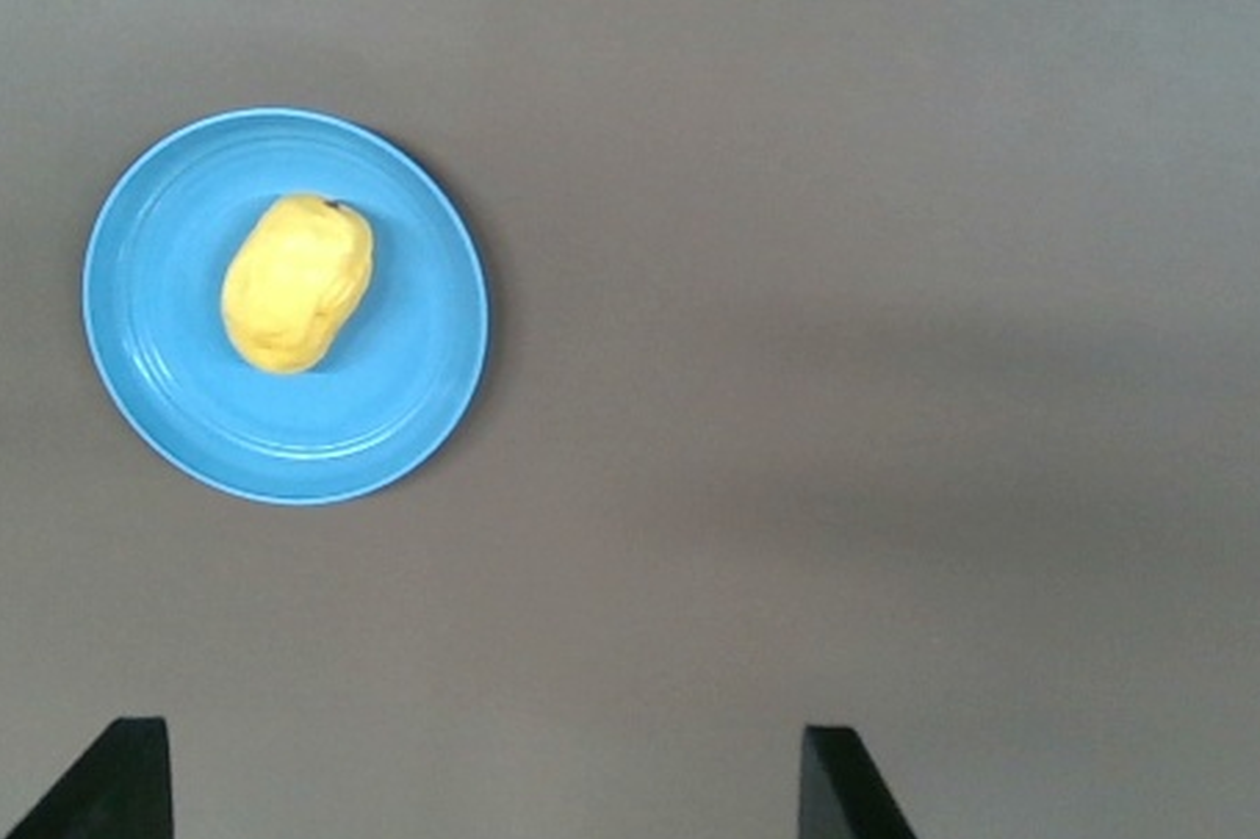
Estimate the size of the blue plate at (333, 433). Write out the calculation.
Actual span ≈ 20.0 cm
Edges: (84, 305), (486, 305)
Span in pixels = 486 - 84 = 402 px
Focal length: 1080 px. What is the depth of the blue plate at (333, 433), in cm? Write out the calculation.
Distance = focal length · actual span / span in pixels = 1080 · 20.0 / 402 = 53.7 cm
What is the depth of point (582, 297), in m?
0.546
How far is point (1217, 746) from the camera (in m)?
0.599
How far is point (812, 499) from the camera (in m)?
0.570
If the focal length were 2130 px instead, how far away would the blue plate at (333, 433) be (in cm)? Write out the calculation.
Distance = focal length · actual span / span in pixels = 2130 · 20.0 / 402 = 106.0 cm
